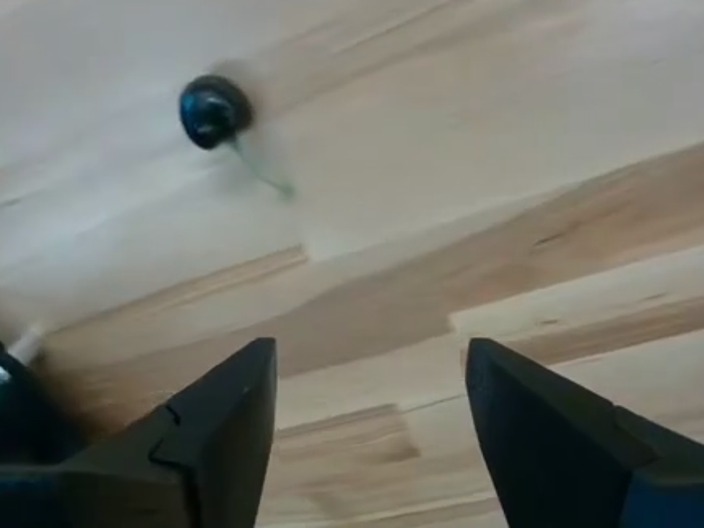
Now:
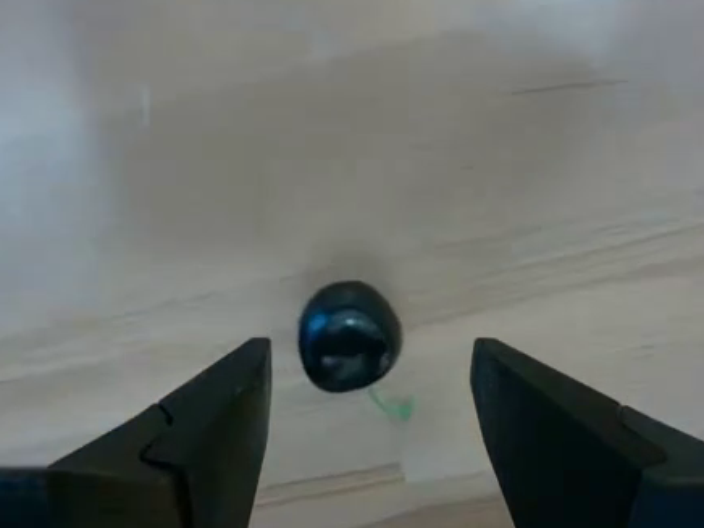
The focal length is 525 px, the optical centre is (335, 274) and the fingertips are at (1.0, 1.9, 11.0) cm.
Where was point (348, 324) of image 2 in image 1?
[211, 101]
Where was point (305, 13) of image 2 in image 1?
out of view
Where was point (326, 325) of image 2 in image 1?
[196, 102]
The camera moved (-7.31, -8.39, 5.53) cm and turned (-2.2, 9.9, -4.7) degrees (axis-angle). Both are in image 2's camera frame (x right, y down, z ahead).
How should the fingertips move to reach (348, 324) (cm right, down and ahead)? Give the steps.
Match in image 1: (211, 101)
Lens distortion: small
Without the rotation = (211, 101) rotated by (2.2, -9.9, 4.7) degrees = (125, 54)
Parallax in y = 54 − 324 = -270 px
Pixels from centre = 54 − 274 = -220 px
Depth = (focal length × move down − pixels from centre × move ahead) / parallax = (525 × (-8.39) − (-220) × 5.53) / (-270) = (-4404.75 − (-1216.6)) / (-270) = -3188.15 / (-270) = 11.8 cm
Right of the camera = (x − centre x) × depth / focal length = (348 − 335) × 11.8 / 525 = 0.3 cm
Down from the camera = (y − centre y) × depth / focal length = (324 − 274) × 11.8 / 525 = 1.1 cm
Offset = (right, down, depth) − fingertips = (0.3, 1.1, 11.8) − (1.0, 1.9, 11.0) = (-0.7, -0.8, 0.8) cm
Between the fingers? maybe
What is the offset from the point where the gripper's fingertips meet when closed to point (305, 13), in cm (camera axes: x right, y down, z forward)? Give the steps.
Match in image 1: out of view, so can't triangulate
Estimated depth ≈ 9.6 cm
Right of the camera = (x − centre x) × depth / focal length = (305 − 335) × 9.6 / 525 = -0.5 cm
Down from the camera = (y − centre y) × depth / focal length = (13 − 274) × 9.6 / 525 = -4.8 cm
Offset = (right, down, depth) − fingertips = (-0.5, -4.8, 9.6) − (1.0, 1.9, 11.0) = (-1.5, -6.7, -1.4) cm
Between the fingers? no
